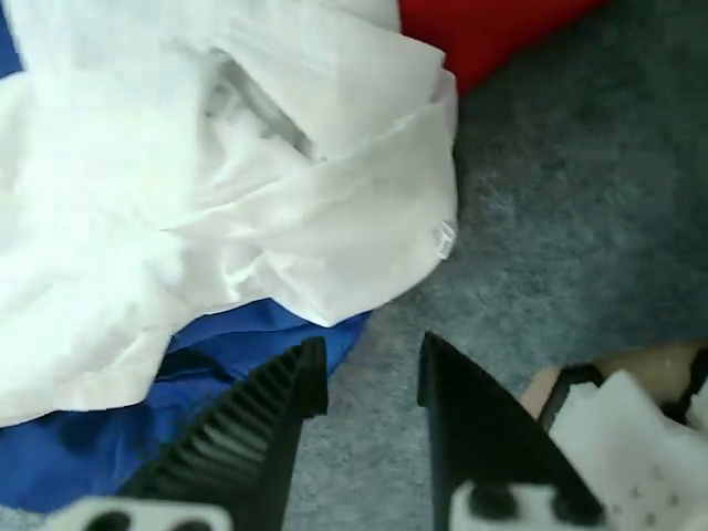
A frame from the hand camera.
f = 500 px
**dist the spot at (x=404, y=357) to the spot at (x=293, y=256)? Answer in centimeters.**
8.0 centimeters

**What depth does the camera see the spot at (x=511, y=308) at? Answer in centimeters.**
21.4 centimeters

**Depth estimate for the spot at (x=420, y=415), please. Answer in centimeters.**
23.7 centimeters

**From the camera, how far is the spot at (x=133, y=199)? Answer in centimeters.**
18.1 centimeters

